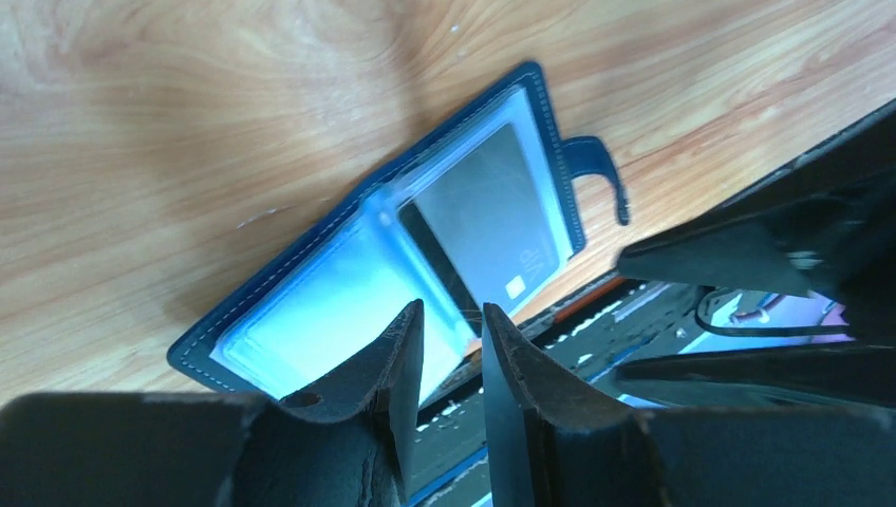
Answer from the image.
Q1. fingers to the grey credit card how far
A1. 4.4 centimetres

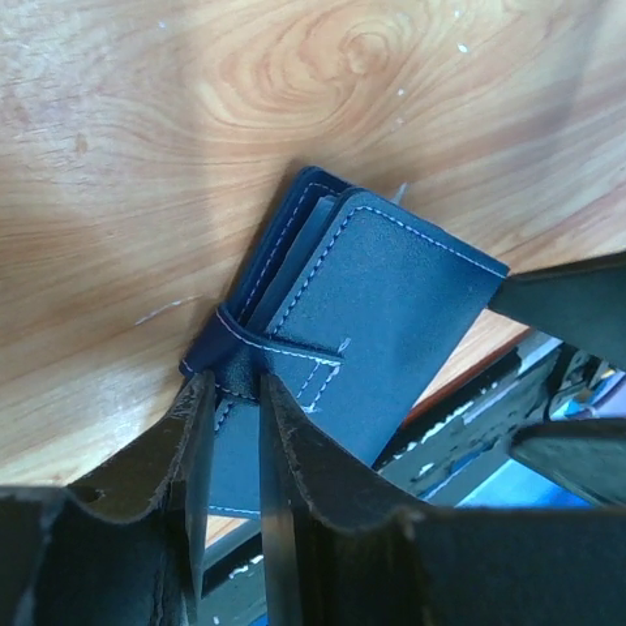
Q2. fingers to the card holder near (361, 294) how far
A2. 4.1 centimetres

